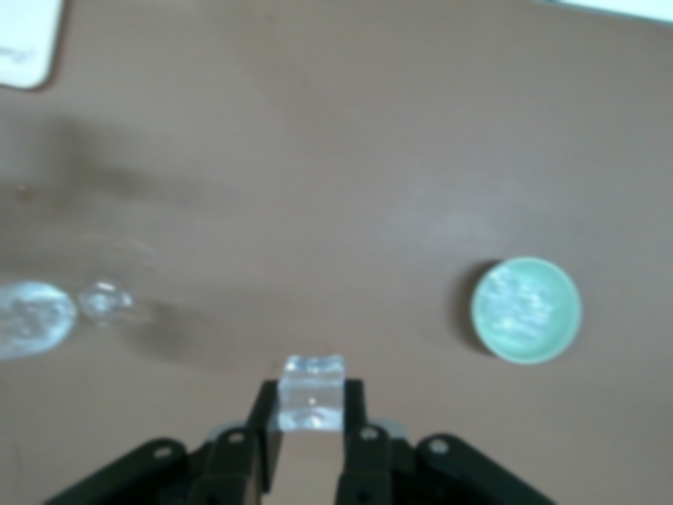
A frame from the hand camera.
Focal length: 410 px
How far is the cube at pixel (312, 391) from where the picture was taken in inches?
5.7 inches.

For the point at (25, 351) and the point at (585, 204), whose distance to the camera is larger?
The point at (585, 204).

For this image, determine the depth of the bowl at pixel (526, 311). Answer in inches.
21.6 inches.

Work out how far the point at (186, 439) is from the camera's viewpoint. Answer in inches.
22.8 inches.

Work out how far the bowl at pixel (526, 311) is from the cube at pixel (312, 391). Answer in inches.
19.0 inches.

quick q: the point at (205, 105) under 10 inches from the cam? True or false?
False.

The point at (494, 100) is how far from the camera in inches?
22.4 inches.

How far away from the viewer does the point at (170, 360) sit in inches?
22.7 inches.

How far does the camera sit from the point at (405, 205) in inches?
22.5 inches.

